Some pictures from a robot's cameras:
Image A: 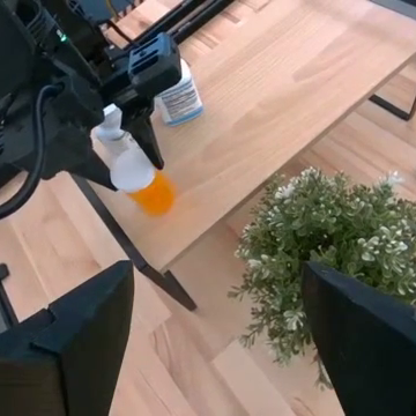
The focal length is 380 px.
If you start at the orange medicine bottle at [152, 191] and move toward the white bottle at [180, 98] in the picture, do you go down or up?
up
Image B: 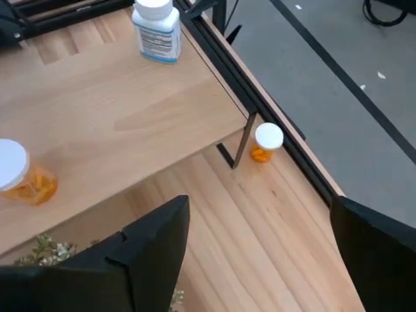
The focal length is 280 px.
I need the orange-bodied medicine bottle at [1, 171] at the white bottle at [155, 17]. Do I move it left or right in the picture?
right
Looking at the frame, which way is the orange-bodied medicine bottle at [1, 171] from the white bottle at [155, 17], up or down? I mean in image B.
down
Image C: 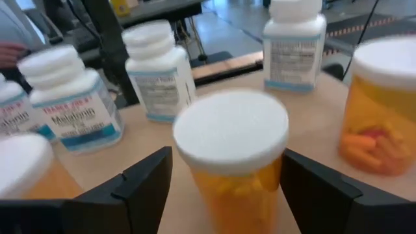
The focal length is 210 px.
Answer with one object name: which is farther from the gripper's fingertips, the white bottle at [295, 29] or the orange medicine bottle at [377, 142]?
the white bottle
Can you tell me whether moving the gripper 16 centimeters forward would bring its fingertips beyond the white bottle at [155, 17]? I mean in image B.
no
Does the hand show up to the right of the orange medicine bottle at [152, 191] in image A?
yes
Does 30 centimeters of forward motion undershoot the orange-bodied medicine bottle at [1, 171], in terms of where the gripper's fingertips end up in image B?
no
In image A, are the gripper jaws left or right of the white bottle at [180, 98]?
right
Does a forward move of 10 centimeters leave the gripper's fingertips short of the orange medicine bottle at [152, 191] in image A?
yes
